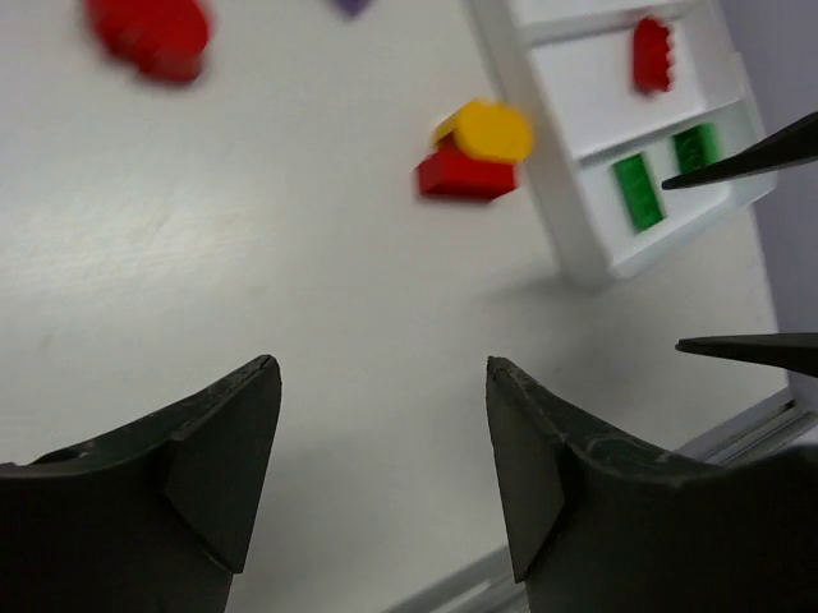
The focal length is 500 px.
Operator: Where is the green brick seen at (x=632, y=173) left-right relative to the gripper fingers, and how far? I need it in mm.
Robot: 206 right
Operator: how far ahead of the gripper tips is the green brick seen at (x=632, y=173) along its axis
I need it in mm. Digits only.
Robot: 289
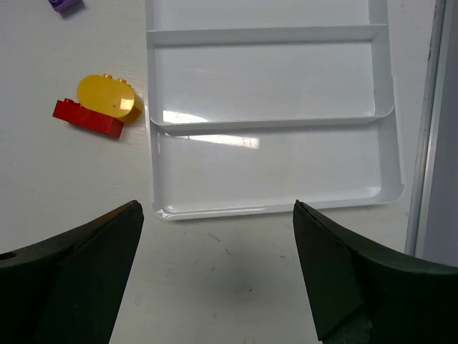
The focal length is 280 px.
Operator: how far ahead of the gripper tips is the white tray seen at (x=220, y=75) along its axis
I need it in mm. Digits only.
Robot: 218
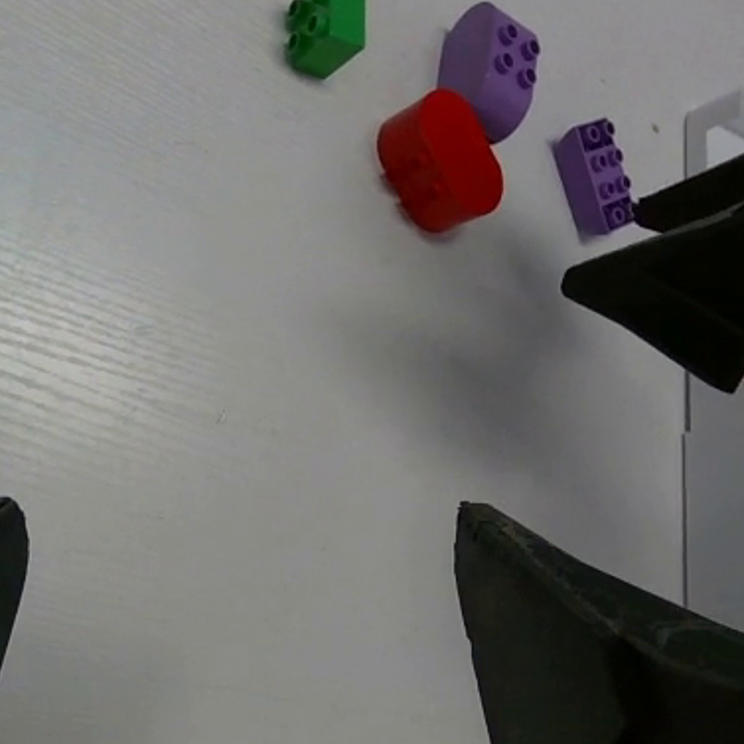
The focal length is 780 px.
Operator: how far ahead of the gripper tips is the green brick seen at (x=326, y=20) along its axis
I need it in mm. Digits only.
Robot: 268
